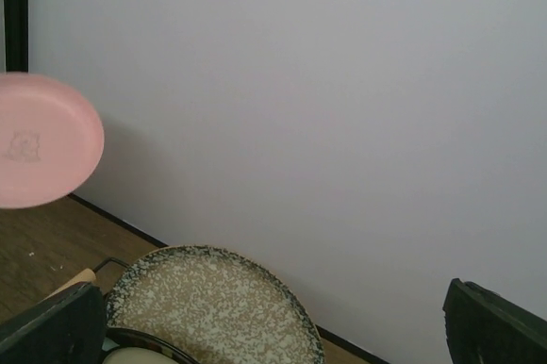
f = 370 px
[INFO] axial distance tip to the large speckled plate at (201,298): 24.4 cm
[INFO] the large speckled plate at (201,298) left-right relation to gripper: left
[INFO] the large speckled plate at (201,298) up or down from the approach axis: down
